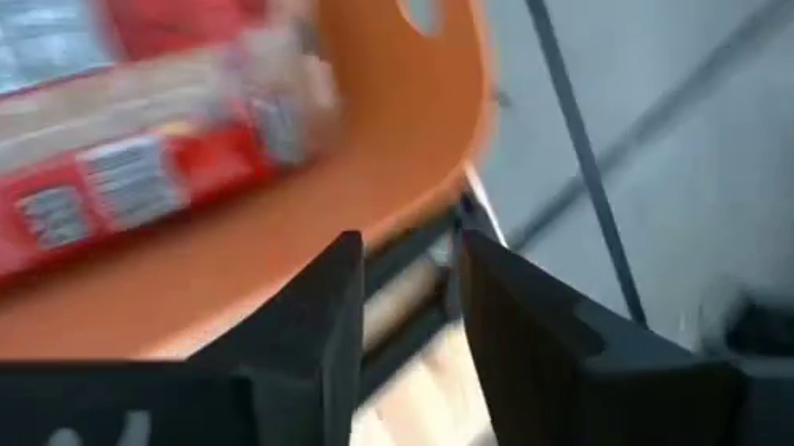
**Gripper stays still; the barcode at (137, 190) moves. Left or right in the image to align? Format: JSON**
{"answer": "right"}

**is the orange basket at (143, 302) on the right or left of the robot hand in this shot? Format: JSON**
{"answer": "left"}

